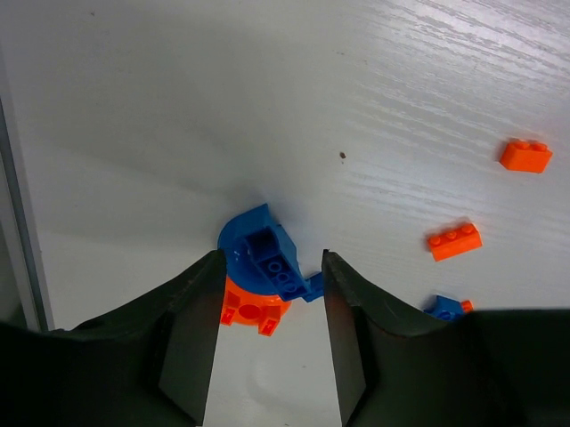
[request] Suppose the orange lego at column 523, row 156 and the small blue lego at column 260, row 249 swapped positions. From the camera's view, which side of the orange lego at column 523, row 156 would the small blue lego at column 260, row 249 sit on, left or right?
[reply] right
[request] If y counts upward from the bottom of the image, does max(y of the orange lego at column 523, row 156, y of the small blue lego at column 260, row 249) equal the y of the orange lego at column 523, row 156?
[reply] yes
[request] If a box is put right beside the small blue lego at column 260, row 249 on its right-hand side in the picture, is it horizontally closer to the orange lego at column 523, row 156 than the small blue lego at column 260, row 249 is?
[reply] yes
